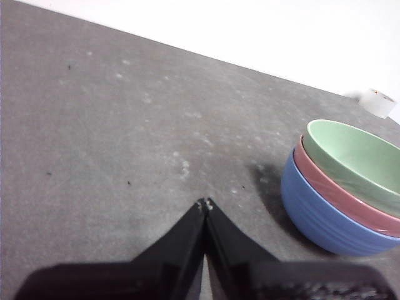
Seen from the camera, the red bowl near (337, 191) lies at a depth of 256 millimeters.
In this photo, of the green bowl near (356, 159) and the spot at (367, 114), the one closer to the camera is the green bowl near (356, 159).
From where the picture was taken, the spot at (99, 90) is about 426 millimeters away.
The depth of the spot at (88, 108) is 379 millimeters.
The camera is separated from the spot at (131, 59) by 571 millimeters.
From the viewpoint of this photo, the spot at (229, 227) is 100 millimeters away.
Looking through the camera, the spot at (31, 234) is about 217 millimeters away.
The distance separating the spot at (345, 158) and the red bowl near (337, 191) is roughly 140 millimeters.
